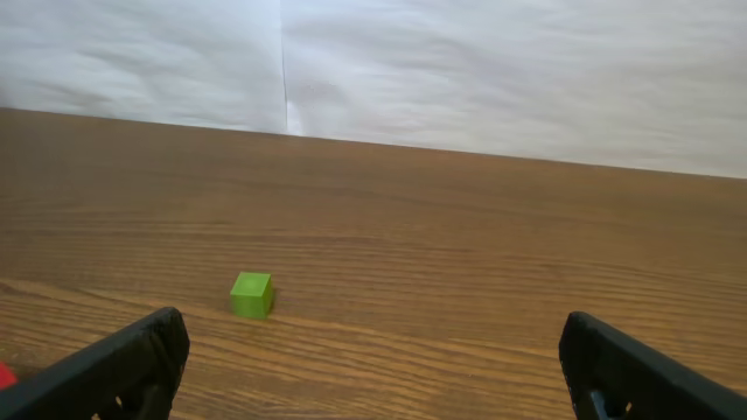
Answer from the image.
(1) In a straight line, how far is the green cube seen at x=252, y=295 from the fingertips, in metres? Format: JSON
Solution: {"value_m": 0.232}
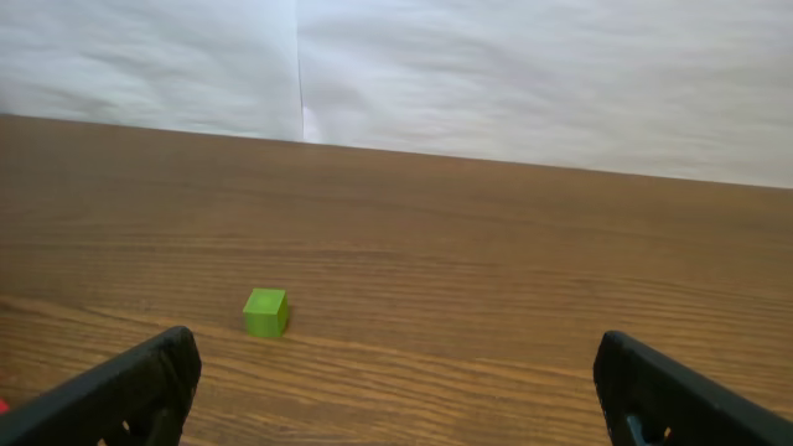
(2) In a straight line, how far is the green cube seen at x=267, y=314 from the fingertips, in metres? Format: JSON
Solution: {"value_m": 0.232}
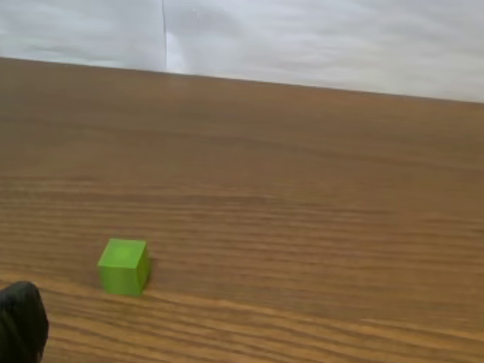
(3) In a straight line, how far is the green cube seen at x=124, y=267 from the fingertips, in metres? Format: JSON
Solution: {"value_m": 0.232}
